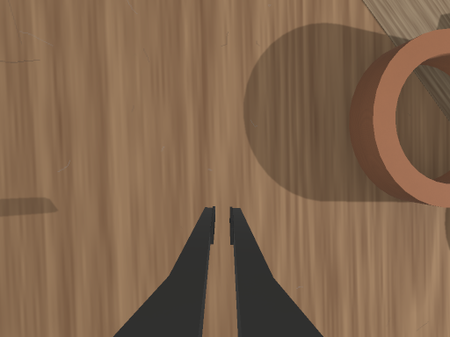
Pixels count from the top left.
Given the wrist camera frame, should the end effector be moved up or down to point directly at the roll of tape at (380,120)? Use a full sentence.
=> To be aimed dead at the roll of tape at (380,120), I should move in my camera view up.
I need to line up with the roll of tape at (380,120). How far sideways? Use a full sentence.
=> With respect to the gripper tips, the lateral displacement of the roll of tape at (380,120) is 3.4 inches right.
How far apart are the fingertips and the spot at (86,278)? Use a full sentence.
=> The straight-line distance between the gripper tips and the spot at (86,278) is 3.4 inches.
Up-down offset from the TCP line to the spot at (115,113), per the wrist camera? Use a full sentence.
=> The vertical component of the spot at (115,113)'s offset from the gripper axis, in the wrist image, is 1.8 inches up.
